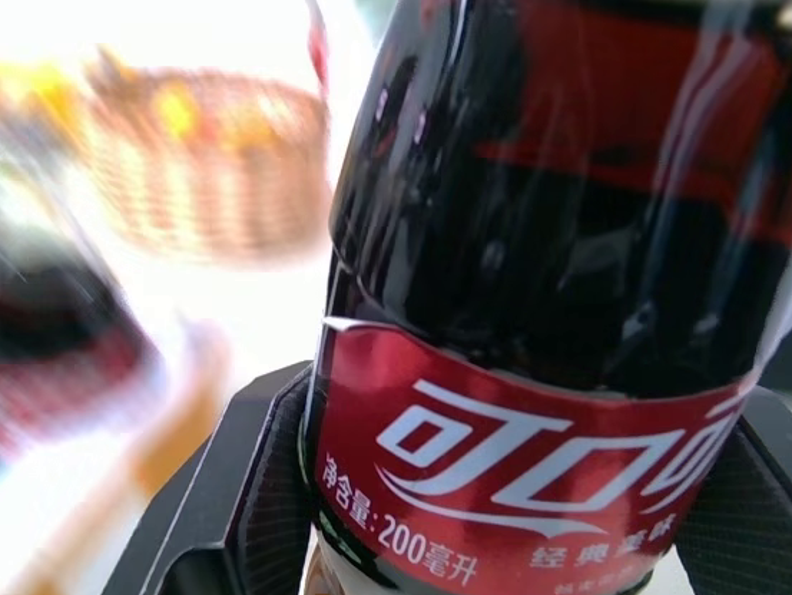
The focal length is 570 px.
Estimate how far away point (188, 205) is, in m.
0.397
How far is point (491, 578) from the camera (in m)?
0.060
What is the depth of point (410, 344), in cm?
5.5
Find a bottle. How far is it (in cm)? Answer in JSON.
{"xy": [499, 359], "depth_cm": 5.3}
